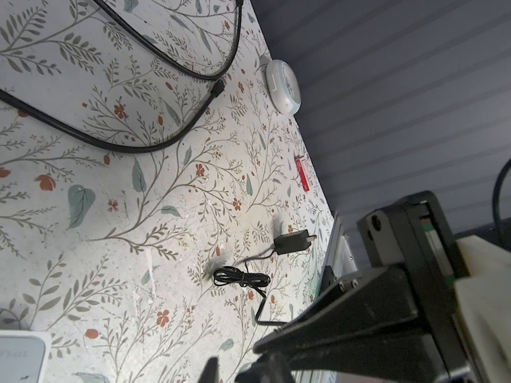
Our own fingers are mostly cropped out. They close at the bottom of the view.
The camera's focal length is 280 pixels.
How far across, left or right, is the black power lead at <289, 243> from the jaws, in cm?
right: 7.7 cm
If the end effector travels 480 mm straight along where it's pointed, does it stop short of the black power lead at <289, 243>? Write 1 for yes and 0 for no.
0
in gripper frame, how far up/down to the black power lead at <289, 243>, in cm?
down: 14.9 cm
